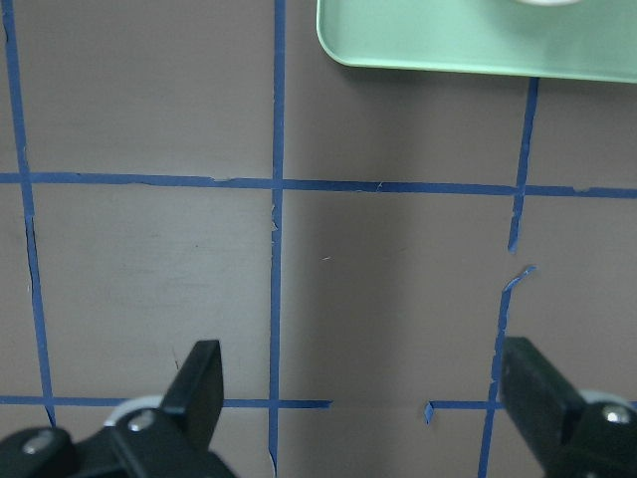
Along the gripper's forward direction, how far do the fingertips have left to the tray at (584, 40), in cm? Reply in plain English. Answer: Looking down the gripper's axis, the fingertips are behind the tray at (584, 40) by 31.6 cm.
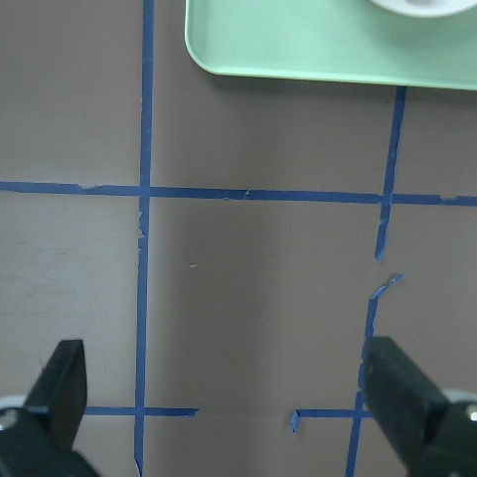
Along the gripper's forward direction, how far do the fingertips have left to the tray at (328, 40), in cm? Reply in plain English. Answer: Looking down the gripper's axis, the fingertips are behind the tray at (328, 40) by 30.8 cm.
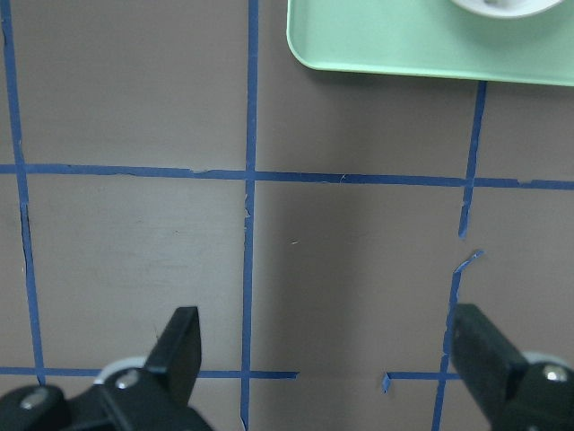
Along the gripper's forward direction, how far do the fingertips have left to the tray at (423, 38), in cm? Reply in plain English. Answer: Looking down the gripper's axis, the fingertips are behind the tray at (423, 38) by 30.6 cm.
